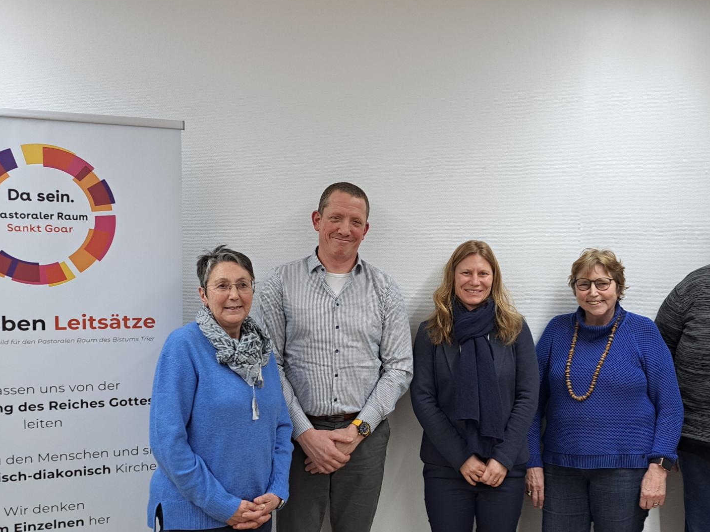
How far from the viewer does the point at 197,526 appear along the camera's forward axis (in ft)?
6.47

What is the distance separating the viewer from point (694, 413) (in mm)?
2590

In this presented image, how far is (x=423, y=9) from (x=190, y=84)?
1046mm

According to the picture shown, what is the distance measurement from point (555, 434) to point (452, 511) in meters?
0.52

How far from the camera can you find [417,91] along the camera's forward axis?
292 cm

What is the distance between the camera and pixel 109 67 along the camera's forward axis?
9.34 feet

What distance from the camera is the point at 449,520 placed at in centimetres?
248

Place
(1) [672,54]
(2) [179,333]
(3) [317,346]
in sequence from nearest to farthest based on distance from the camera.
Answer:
1. (2) [179,333]
2. (3) [317,346]
3. (1) [672,54]

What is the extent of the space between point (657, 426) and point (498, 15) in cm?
188

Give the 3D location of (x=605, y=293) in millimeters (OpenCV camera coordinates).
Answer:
(987, 108, 2541)

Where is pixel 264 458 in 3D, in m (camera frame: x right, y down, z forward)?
(-0.28, 0.61, 2.09)

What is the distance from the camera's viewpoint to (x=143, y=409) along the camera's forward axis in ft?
8.15

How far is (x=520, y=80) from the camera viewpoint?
116 inches

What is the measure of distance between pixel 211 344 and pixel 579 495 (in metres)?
1.57

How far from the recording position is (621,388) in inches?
97.7

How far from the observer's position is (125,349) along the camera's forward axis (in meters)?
2.48

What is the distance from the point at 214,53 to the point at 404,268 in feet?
3.91

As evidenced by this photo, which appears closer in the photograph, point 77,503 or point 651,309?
point 77,503

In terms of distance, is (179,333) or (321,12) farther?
(321,12)

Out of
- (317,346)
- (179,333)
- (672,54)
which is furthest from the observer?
(672,54)

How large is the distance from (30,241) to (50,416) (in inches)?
24.2

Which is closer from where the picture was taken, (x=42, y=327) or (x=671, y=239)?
(x=42, y=327)

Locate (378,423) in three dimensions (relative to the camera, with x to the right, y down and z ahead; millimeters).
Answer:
(92, 606, 2528)
